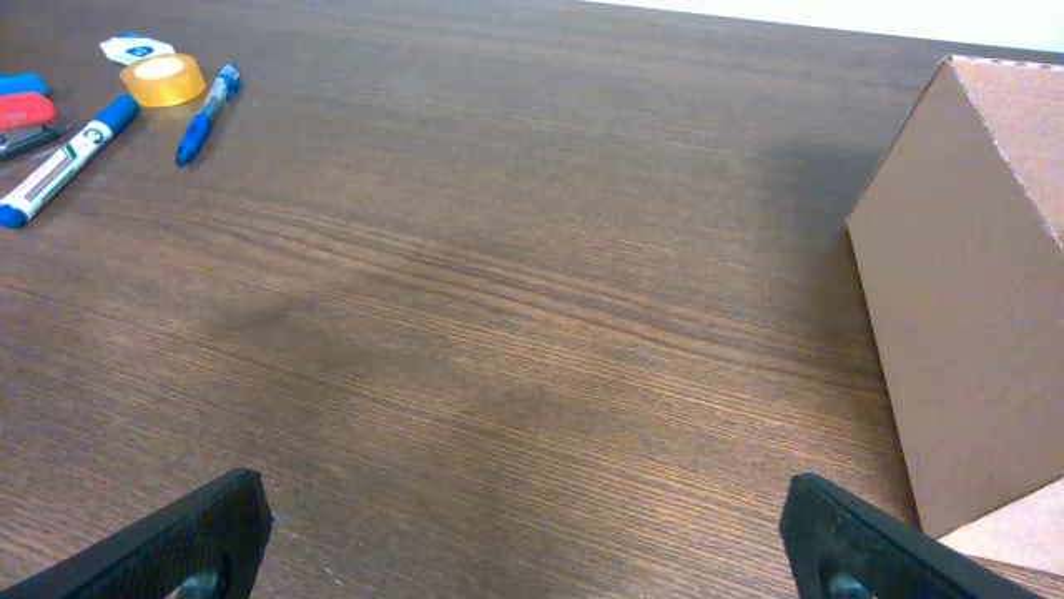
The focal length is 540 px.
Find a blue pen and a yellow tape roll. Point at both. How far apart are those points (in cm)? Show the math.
Blue pen: at (226, 84), depth ~ 43.0 cm
Yellow tape roll: at (163, 82), depth ~ 41.4 cm
Difference across the image ~ 4.1 cm
Depth difference = 43.0 - 41.4 = 1.6 cm
Total distance = sqrt(difference across the image**2 + depth difference**2) = sqrt(4.1**2 + 1.6**2) = 4.4 cm
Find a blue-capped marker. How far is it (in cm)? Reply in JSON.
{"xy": [123, 113], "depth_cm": 39.7}
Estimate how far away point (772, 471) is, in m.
0.224
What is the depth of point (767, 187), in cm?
35.0
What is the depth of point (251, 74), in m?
0.457
